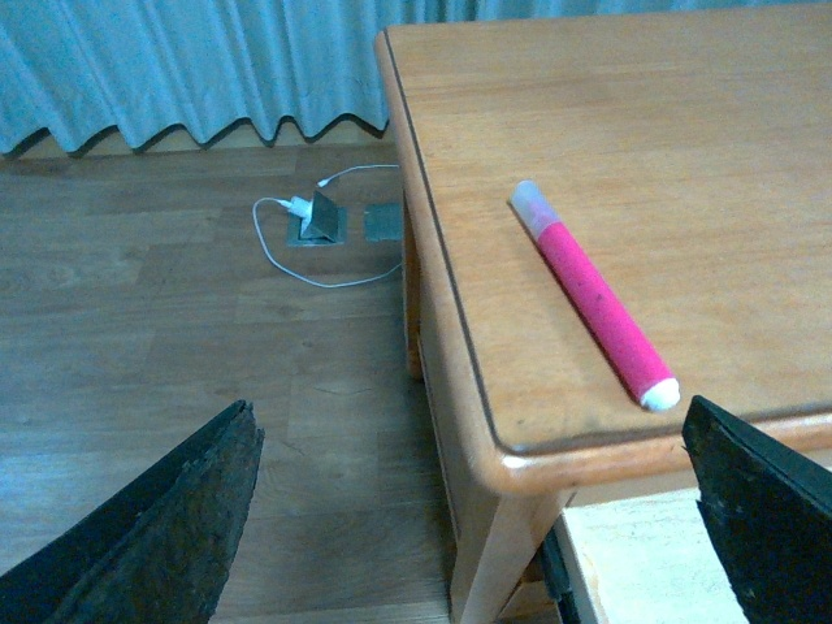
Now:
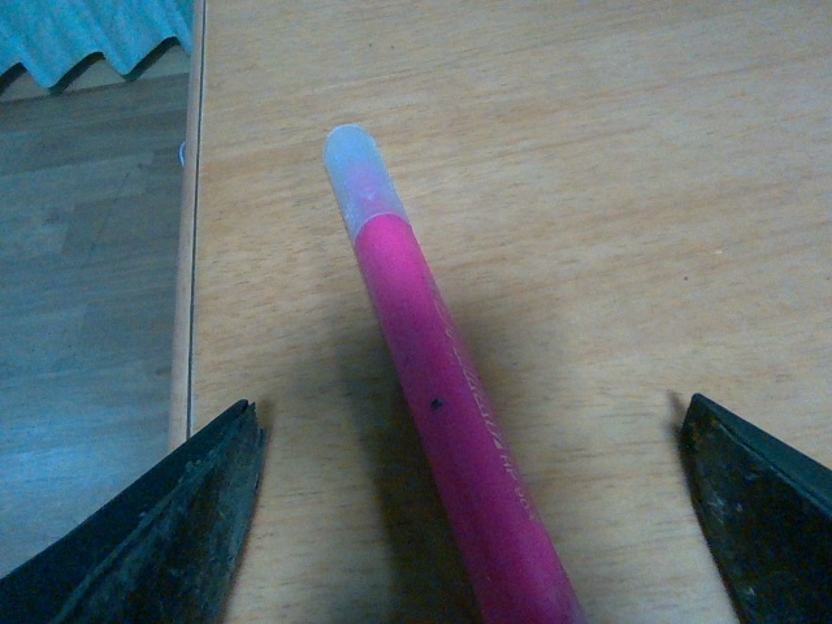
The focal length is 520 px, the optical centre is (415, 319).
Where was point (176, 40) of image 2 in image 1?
[247, 120]
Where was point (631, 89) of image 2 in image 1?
[669, 179]
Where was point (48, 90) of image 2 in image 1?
[132, 150]
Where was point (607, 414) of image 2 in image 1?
[671, 318]
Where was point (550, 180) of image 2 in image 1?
[631, 219]
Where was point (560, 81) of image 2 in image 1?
[630, 171]
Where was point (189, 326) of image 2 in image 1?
[448, 271]
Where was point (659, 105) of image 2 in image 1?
[685, 188]
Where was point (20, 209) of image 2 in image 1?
[101, 245]
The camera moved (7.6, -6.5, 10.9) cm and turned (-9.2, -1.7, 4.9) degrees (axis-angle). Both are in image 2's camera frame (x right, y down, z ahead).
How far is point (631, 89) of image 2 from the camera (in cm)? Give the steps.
Same point in image 1: (669, 179)
Lens distortion: small
Without the rotation = (669, 179) rotated by (9.2, 1.7, -4.9) degrees = (688, 57)
Shift in x = 688 − 631 = 57 px
Pixels from centre = 688 − 415 = 273 px
Depth = (focal length × move right − pixels from centre × move ahead) ÷ shift = (520 × 7.6 − 273 × 10.9) ÷ 57 = (3952 − 2975.7) ÷ 57 = 976.3 ÷ 57 = 17.1 cm
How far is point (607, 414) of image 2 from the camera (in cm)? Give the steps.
Same point in image 1: (671, 318)
Lens distortion: small
Without the rotation = (671, 318) rotated by (9.2, 1.7, -4.9) degrees = (690, 210)
Shift in y = 210 − 414 = -204 px
Pixels from centre = 210 − 319 = -109 px
Depth = (focal length × move down − pixels from centre × move ahead) ÷ shift = (520 × (-6.5) − (-109) × 10.9) ÷ (-204) = (-3380 − (-1188.1)) ÷ (-204) = -2191.9 ÷ (-204) = 10.7 cm
